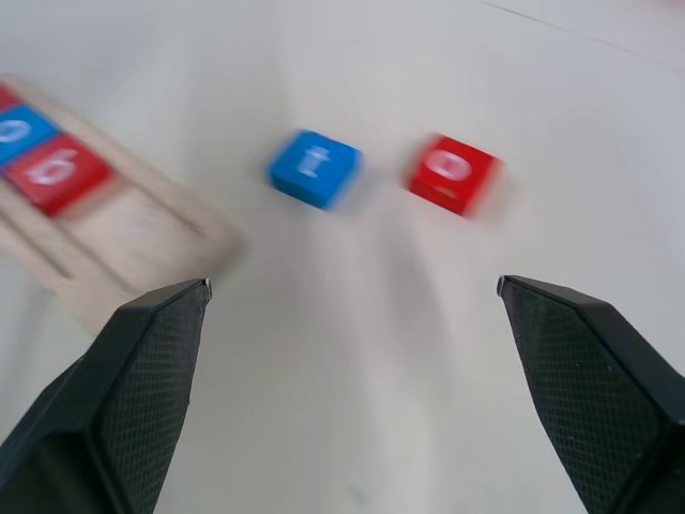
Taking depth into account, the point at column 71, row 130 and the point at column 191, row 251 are 3.7 in apart.
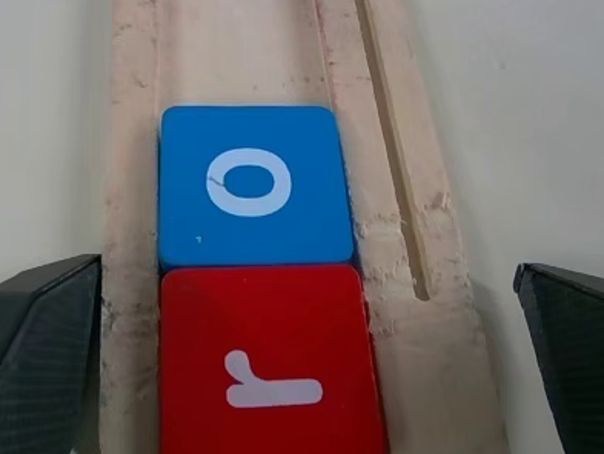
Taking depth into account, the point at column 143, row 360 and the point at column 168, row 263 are 0.6 in apart.
